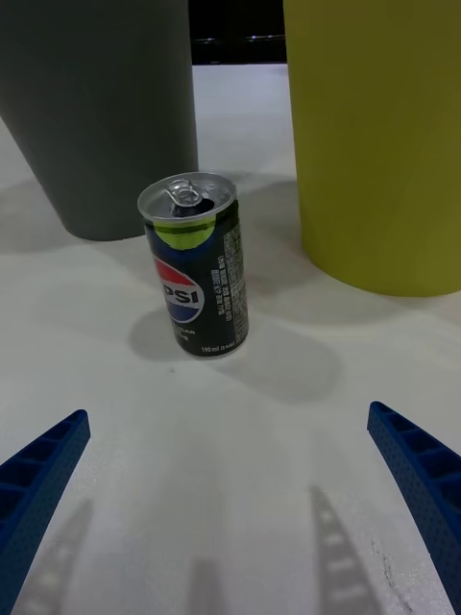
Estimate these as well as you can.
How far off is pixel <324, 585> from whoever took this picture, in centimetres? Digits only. 14.9
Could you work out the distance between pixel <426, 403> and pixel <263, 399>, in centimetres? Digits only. 9.0
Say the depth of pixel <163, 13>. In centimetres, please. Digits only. 27.5
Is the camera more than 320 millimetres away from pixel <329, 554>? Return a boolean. False
